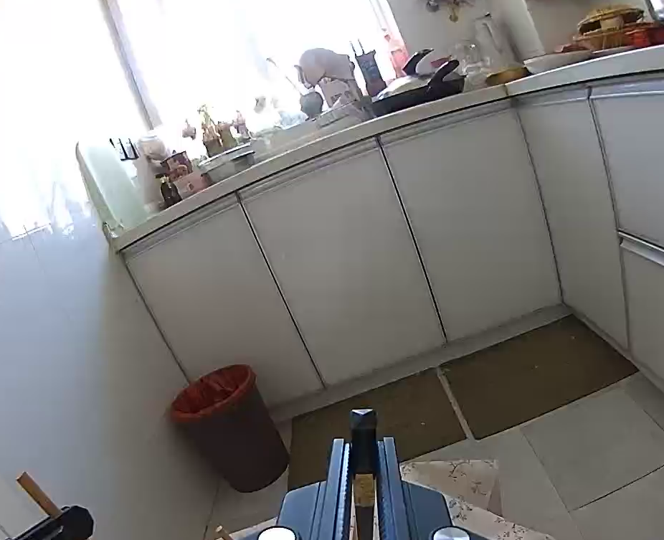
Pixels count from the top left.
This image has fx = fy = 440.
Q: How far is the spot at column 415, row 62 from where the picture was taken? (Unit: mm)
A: 1306 millimetres from the camera.
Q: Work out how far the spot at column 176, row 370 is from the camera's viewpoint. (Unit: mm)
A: I'd say 1303 millimetres.
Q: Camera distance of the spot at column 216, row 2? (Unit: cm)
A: Its depth is about 165.2 centimetres.
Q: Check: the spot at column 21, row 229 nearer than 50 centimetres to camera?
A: No
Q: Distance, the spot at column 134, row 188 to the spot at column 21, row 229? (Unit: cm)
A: About 65.1 centimetres, straight-line.
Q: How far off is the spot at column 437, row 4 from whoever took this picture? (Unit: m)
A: 1.523 metres or so.
